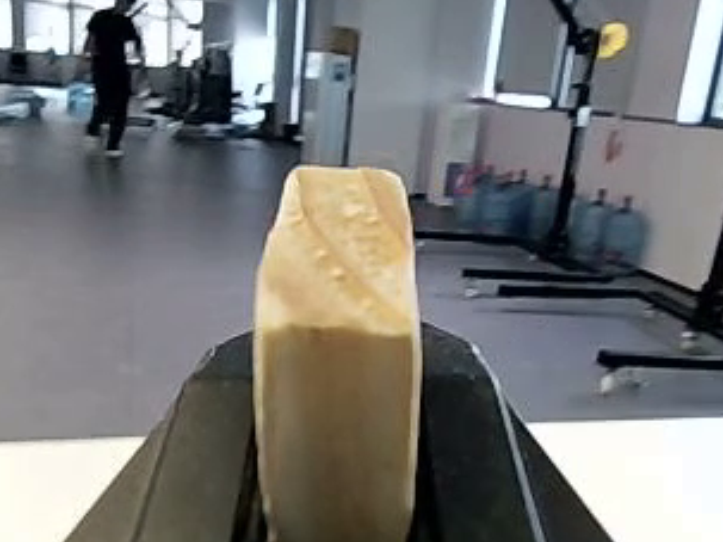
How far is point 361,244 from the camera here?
0.069 meters

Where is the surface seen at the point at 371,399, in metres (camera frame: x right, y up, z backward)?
(0.001, -0.011, -0.060)

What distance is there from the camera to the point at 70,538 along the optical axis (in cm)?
6.0

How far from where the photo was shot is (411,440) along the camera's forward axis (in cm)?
6.1

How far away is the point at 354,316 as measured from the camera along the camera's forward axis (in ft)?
0.194

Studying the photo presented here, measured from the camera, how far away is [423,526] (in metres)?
0.061

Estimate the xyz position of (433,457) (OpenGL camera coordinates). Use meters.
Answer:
(0.006, -0.017, -0.065)

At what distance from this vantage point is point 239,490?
0.204 feet

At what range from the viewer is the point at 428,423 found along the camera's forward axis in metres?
0.069

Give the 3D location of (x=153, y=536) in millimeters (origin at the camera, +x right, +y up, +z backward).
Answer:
(-17, -21, -58)

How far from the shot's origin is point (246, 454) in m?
0.066

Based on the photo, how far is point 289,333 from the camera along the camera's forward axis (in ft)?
0.191
